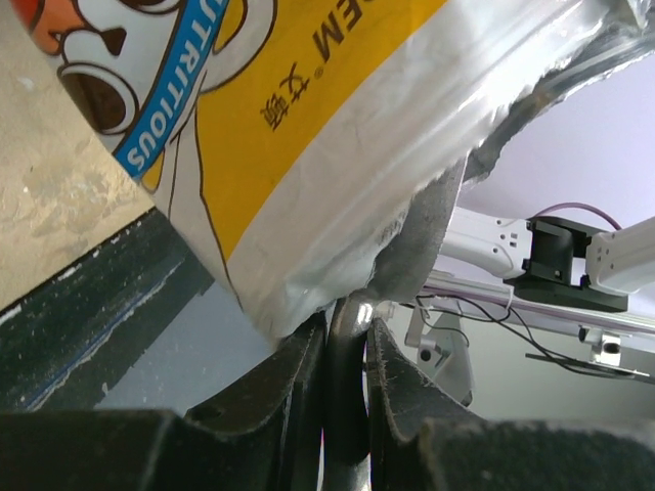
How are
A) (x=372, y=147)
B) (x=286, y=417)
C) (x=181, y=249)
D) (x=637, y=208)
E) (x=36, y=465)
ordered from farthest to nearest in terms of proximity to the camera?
(x=637, y=208) → (x=181, y=249) → (x=372, y=147) → (x=286, y=417) → (x=36, y=465)

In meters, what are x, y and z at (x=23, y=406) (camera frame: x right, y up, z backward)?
(-0.175, -0.093, -0.270)

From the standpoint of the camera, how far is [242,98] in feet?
0.348

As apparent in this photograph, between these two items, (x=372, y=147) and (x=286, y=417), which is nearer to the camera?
(x=286, y=417)

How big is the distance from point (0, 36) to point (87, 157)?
0.080 metres

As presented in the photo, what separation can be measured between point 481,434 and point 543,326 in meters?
0.915

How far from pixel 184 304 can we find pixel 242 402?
0.381 metres

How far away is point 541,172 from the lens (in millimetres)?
713

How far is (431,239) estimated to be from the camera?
0.383 feet

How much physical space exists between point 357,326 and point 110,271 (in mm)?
263

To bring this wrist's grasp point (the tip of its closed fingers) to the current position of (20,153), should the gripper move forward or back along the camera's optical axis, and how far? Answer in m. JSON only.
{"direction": "forward", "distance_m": 0.092}

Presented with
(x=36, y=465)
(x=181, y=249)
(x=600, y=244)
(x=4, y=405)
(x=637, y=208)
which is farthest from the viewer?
(x=637, y=208)

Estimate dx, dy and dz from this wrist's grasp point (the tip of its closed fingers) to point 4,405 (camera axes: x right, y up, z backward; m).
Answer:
(-0.184, -0.063, -0.111)

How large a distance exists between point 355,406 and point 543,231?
0.449 meters

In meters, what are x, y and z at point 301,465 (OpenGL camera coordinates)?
(-0.005, -0.042, -0.084)

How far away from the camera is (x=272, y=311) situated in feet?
0.375

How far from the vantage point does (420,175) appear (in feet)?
0.327

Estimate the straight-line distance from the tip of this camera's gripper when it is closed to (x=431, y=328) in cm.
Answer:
86.0

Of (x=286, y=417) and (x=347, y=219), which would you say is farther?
(x=347, y=219)

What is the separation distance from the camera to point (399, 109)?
9.5 centimetres

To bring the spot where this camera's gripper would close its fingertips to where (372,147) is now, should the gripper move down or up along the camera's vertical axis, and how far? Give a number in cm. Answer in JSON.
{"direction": "up", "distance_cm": 4.7}

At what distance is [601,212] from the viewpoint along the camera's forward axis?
27.57 inches

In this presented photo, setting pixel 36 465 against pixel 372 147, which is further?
pixel 372 147

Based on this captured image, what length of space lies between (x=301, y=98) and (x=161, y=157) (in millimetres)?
41

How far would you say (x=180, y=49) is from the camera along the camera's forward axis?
0.107 m

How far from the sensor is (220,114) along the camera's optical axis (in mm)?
109

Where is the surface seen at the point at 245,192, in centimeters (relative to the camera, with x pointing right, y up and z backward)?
(-2.0, 1.3, -11.1)
